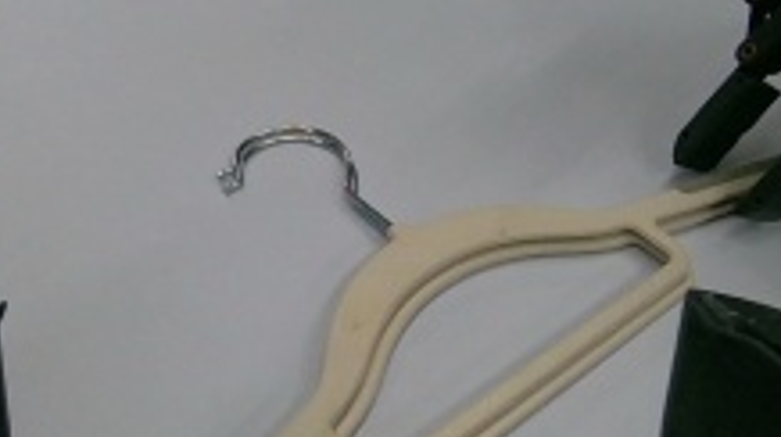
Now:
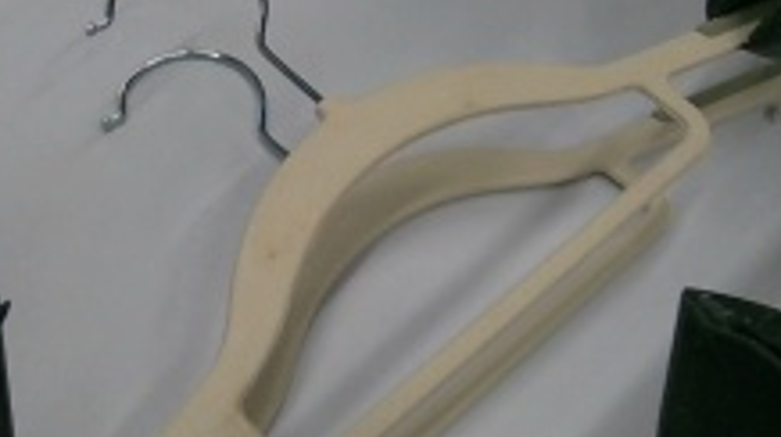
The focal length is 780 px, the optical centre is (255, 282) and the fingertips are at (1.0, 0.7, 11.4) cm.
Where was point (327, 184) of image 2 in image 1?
[397, 280]
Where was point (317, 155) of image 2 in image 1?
[388, 262]
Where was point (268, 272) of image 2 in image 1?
[354, 336]
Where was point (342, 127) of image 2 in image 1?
[406, 244]
